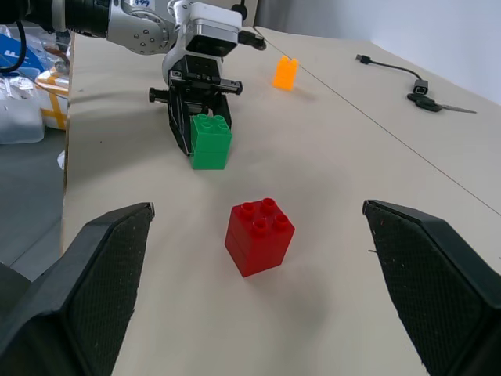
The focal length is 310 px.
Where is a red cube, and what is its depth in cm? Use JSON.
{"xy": [260, 236], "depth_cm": 18.8}
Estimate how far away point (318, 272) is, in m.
0.221
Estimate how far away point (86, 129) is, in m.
0.306
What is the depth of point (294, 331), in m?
0.183
